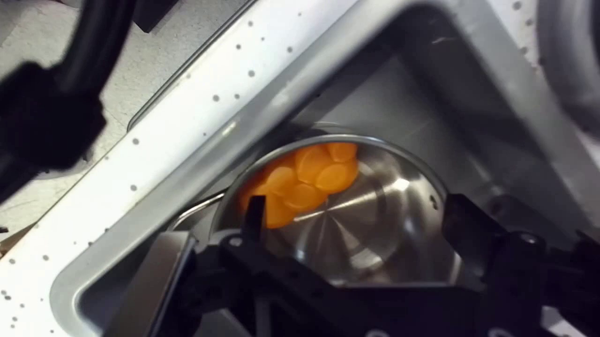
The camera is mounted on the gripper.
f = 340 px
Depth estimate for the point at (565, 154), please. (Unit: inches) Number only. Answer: 5.9
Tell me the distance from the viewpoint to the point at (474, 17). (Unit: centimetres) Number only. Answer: 13.3
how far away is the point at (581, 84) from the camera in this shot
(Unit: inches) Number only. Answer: 5.2
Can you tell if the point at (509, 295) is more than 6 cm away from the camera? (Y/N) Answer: Y
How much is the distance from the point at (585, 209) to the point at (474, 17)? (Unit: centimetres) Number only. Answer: 10.2
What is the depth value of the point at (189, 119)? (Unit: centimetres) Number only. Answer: 15.2
